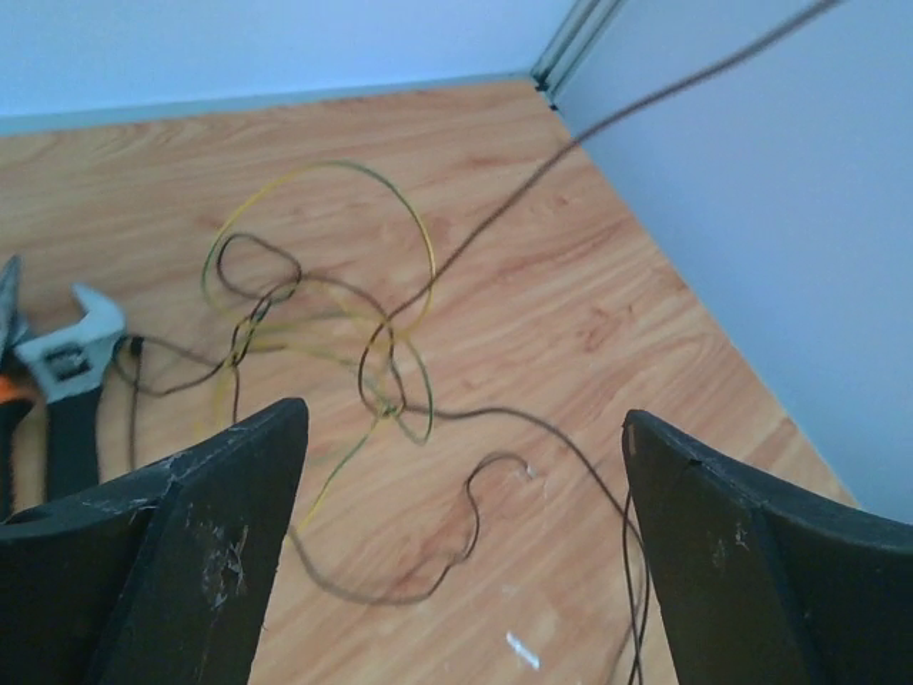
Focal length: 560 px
- If the gripper were to line up with the wrench at pixel (67, 360), would it shift left or right? Answer in JSON.
- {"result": "left"}
- From the fingertips, how far forward (along the gripper axis) is the wrench at pixel (67, 360), in cm? Answer in JSON.
- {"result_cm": 8.3}
